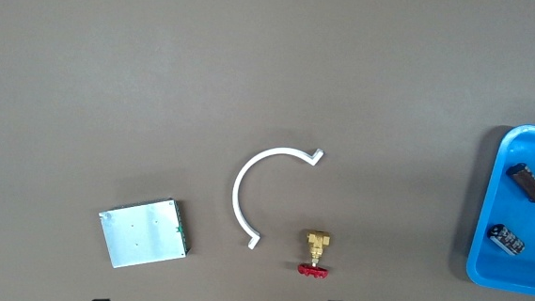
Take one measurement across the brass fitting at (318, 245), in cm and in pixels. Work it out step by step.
Real size ~ 4.9 cm
Opposite edges: (318, 231), (318, 261)
Apparent size = 261 - 231 = 30 px
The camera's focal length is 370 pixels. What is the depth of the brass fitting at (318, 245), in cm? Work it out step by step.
Distance = focal length * real size / apparent size = 370 * 4.9 / 30 = 60.4 cm
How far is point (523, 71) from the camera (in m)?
0.560
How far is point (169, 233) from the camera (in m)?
0.601
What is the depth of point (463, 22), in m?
0.554
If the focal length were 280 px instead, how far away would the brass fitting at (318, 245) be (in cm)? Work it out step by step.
Distance = focal length * real size / apparent size = 280 * 4.9 / 30 = 45.7 cm
